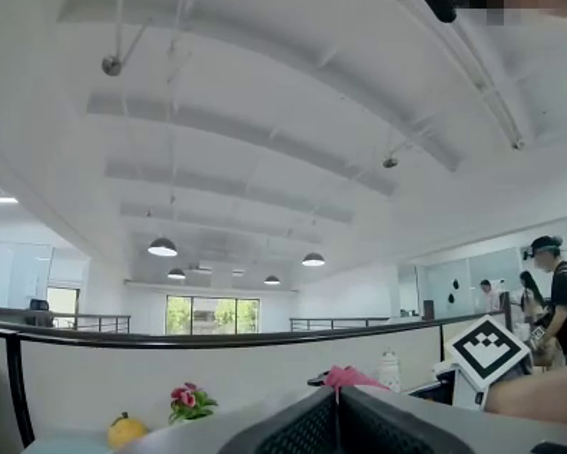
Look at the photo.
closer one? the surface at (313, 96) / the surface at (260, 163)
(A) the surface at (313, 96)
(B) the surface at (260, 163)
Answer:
(A)
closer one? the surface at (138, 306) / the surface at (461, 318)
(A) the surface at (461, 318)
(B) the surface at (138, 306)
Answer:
(A)
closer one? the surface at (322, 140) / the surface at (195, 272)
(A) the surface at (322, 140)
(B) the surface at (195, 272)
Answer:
(A)
